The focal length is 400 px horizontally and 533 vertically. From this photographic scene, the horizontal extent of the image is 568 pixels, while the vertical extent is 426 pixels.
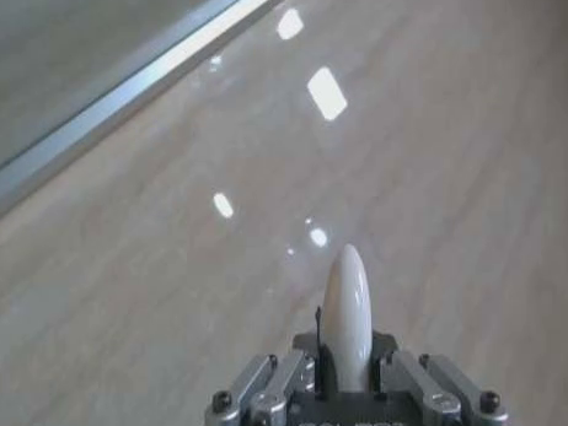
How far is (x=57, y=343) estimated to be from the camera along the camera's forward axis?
0.405 meters

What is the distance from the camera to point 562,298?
71.5 centimetres

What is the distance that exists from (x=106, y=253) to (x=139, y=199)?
0.055m

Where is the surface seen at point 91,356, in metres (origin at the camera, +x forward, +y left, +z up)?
(0.414, 0.190, -0.107)

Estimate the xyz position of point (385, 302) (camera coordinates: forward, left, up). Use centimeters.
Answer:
(59.6, -15.5, -10.3)

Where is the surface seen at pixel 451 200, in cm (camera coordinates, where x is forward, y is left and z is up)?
(67.8, -29.6, 1.7)

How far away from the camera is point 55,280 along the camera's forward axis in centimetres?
41.6

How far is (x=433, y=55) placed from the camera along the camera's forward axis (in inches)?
27.26

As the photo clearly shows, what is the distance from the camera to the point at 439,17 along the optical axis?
2.293 ft

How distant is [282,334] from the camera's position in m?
0.511

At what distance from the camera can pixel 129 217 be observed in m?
0.452

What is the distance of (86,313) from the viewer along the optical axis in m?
0.421

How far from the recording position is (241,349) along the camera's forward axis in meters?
0.480
